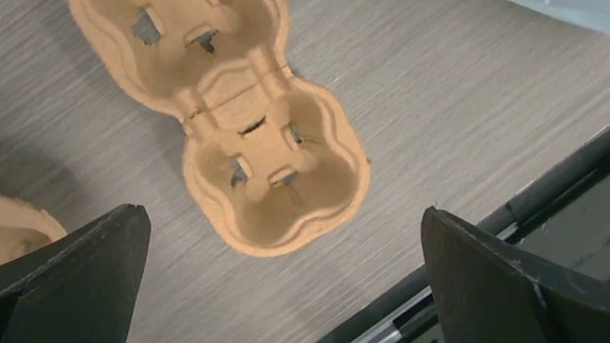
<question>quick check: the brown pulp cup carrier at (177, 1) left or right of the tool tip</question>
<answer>Left</answer>
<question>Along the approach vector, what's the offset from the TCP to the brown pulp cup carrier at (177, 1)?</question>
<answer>17.4 cm</answer>
